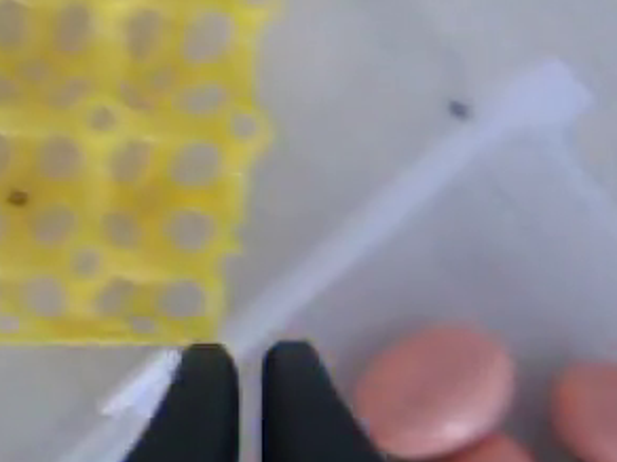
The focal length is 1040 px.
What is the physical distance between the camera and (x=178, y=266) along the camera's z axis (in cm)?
36.3

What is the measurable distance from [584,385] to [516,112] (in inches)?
4.34

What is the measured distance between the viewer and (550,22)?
43.7 cm

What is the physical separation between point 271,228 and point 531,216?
107 mm

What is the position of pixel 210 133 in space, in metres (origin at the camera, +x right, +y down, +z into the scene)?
(-0.035, -0.035, 0.368)

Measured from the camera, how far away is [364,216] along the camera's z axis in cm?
40.9

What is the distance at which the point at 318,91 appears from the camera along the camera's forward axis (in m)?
0.409

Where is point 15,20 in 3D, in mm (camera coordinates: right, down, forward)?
(-106, -76, 368)

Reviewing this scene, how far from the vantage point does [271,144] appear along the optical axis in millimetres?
402

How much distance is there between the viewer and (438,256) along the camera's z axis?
1.361 ft

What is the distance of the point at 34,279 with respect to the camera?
358 mm

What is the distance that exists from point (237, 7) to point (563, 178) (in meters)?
0.152

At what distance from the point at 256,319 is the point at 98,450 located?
0.074m

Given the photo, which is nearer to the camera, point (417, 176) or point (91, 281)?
point (91, 281)

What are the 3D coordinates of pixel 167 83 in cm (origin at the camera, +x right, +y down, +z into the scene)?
(-5.2, -5.5, 38.0)

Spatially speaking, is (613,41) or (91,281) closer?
(91,281)

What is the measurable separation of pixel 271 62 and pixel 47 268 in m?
0.121

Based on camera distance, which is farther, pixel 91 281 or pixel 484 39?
pixel 484 39

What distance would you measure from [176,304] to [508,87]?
0.163 meters

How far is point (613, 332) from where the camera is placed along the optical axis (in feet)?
1.412

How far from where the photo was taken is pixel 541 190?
428mm
